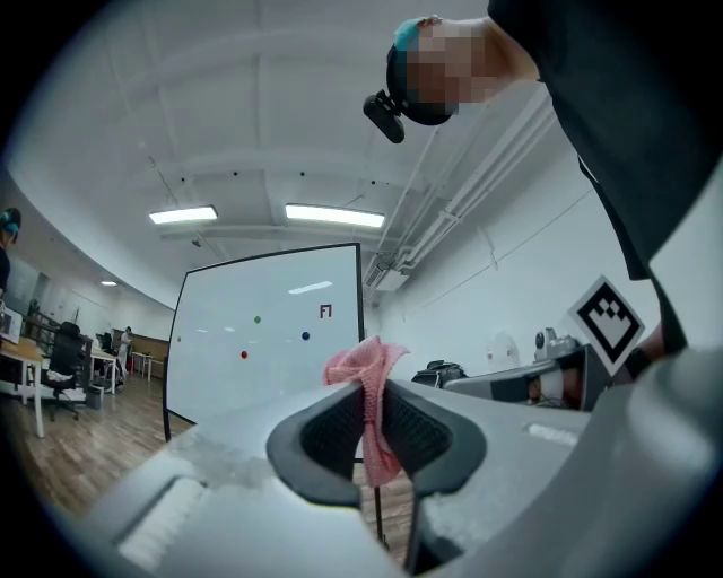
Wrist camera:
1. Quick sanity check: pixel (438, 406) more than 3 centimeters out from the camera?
yes
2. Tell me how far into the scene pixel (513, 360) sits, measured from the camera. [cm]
125.3 centimeters
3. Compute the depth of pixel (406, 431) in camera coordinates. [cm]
7.2 centimeters
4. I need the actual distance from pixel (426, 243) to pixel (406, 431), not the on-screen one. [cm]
251.0 centimeters
